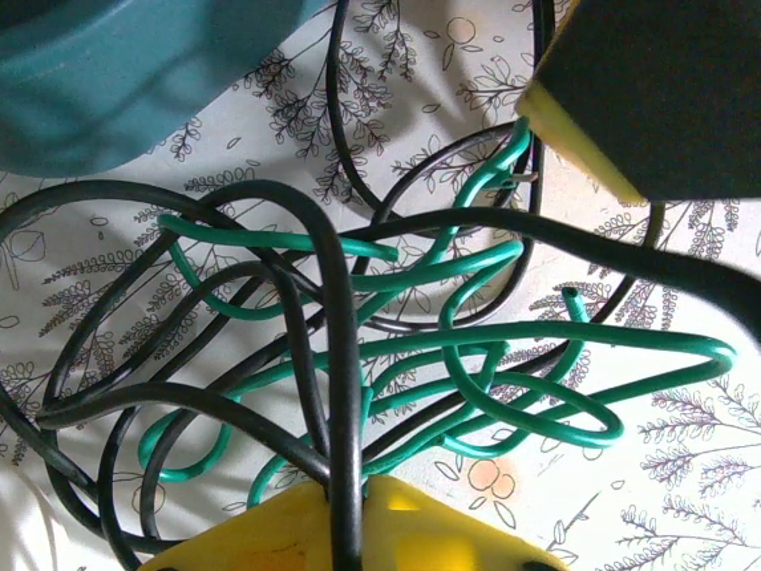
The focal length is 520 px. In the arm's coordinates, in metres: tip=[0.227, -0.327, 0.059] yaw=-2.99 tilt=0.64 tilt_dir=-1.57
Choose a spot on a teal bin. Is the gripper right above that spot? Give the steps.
Teal bin: at (36, 86)
Where the gripper would land: (331, 480)
Gap right in the image ≈ -0.056 m
Gap up in the image ≈ 0.073 m
Image right, in the arm's axes = (cos(yaw), sin(yaw)) = (cos(-2.99), sin(-2.99)) = (-0.989, -0.151)
Image up, in the arm's axes = (-sin(yaw), cos(yaw)) = (0.151, -0.989)
Move = gap right * image right + gap up * image up = -0.056 * (-0.989, -0.151) + 0.073 * (0.151, -0.989) = (0.066, -0.064) m
New position = tip + move = (0.227, -0.327) + (0.066, -0.064) = (0.293, -0.391) m
Length of the move = sqrt(0.066^2 + (-0.064)^2) = 0.092 m
Lined up (within 0.02 m)? 0.092 >= 0.02, so no
